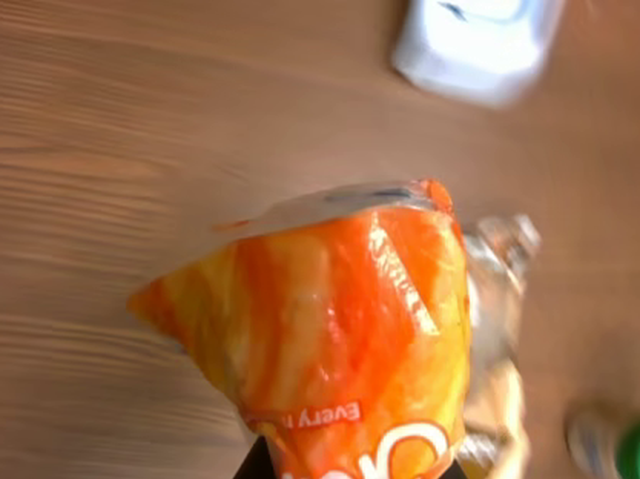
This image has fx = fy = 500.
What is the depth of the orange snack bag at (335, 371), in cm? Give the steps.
Physical span ≈ 3.8 cm
Opposite edges: (252, 430), (465, 282)
Span in pixels = √((465 - 252)² + (430 - 282)²) = 259 px
Distance from the camera = focal length × physical span / span in pixels = 500 × 3.8 / 259 = 7.3 cm
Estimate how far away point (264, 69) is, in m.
0.391
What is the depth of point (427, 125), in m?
0.416
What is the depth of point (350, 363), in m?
0.067
